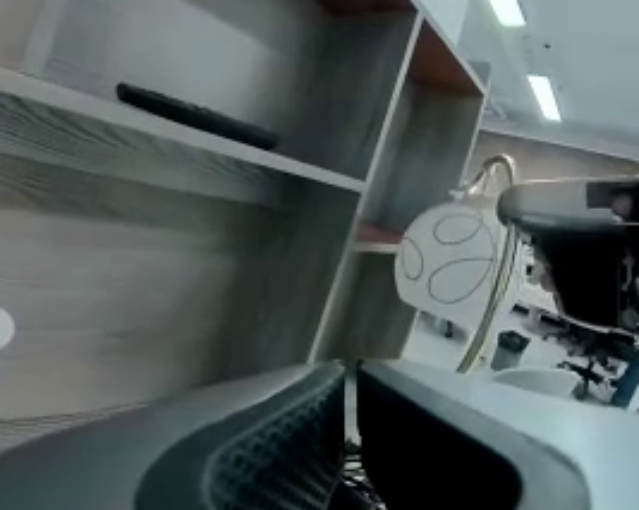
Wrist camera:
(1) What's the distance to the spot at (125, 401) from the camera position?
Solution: 0.422m
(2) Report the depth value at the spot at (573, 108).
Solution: 3.662m
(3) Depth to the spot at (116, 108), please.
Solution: 0.191m
